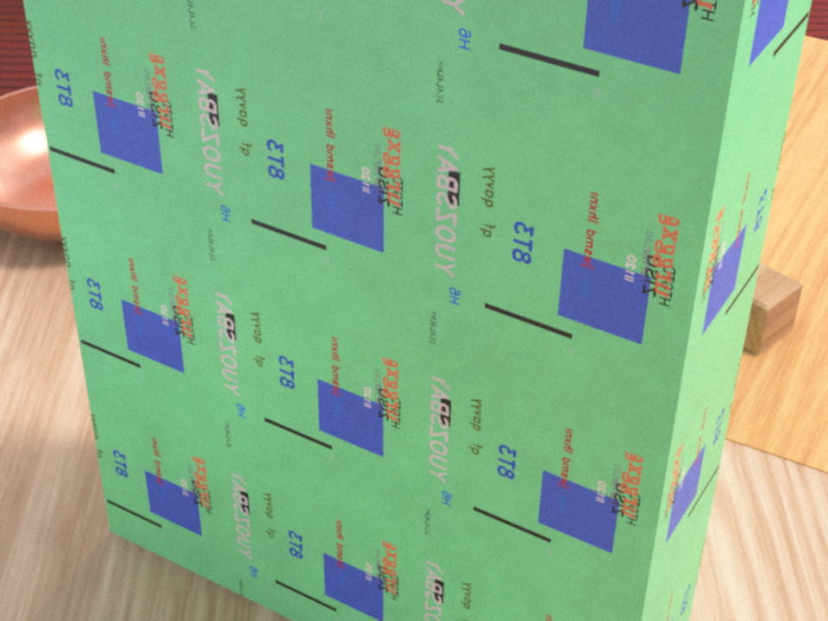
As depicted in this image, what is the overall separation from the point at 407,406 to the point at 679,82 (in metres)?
0.142

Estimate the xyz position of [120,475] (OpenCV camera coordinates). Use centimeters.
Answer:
(-10.6, 6.0, 51.8)

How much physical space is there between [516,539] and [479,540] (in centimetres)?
1.4

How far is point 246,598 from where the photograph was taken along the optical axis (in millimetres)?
519

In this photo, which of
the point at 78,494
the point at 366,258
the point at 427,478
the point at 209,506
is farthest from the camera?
the point at 78,494

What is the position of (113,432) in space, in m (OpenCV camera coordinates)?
(-0.106, 0.043, 0.506)

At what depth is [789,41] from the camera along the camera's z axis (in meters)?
0.343

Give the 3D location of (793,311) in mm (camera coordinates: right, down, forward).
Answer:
(168, 1, 637)

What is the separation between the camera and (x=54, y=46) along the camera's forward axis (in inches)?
16.31

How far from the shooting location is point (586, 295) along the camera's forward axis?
360 millimetres

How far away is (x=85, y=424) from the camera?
23.28 inches

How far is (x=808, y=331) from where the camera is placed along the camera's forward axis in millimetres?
646

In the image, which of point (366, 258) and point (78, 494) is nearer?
point (366, 258)

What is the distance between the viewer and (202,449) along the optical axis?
483 mm

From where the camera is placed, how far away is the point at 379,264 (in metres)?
0.393

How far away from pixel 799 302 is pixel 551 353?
29.3cm

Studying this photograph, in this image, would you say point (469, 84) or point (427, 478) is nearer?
point (469, 84)

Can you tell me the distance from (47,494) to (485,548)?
0.207 m

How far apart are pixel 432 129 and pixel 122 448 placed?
0.680 feet

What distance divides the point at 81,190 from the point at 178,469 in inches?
4.28

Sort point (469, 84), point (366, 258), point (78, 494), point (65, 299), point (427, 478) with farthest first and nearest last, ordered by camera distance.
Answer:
point (65, 299) > point (78, 494) > point (427, 478) > point (366, 258) > point (469, 84)

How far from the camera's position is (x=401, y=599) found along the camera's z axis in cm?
46.9
